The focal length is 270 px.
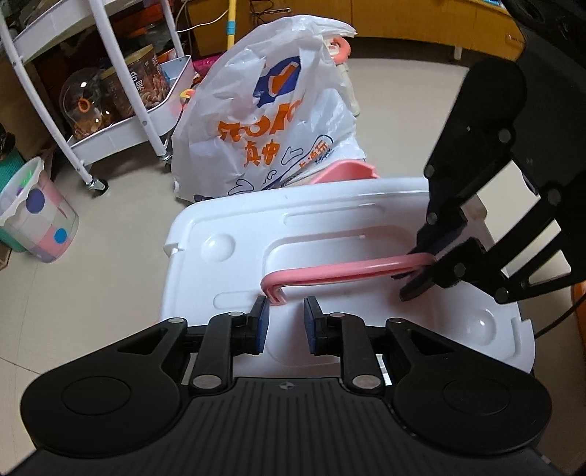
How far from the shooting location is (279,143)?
0.379 metres

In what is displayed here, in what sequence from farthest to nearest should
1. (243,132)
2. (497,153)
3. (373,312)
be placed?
(243,132) → (373,312) → (497,153)

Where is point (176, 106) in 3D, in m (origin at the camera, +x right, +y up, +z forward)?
(-0.235, 0.286, 0.504)

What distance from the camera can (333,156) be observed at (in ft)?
1.646

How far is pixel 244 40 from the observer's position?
319 millimetres

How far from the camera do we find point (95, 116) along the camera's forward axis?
42.7cm

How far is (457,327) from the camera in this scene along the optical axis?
13.9 cm

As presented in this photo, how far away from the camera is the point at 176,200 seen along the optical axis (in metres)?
0.499

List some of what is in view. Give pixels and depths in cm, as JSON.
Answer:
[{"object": "white plastic bag", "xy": [278, 121], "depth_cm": 35.6}, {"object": "white lid", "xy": [329, 227], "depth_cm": 19.6}, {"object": "white wheeled cart", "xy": [121, 109], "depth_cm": 42.7}, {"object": "pink handle", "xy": [340, 271], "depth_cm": 14.2}]

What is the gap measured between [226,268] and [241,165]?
25.1cm

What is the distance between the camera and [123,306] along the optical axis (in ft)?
1.251

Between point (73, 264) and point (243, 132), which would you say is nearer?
point (243, 132)

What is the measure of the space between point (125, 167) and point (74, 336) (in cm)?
43.5

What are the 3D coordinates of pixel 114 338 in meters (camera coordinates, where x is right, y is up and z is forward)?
(-0.270, -0.153, 0.350)

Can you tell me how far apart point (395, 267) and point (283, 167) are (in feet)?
1.105

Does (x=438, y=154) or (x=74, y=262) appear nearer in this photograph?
(x=438, y=154)

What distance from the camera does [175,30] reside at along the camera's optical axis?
0.592m

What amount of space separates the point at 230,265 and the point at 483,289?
15.7 cm
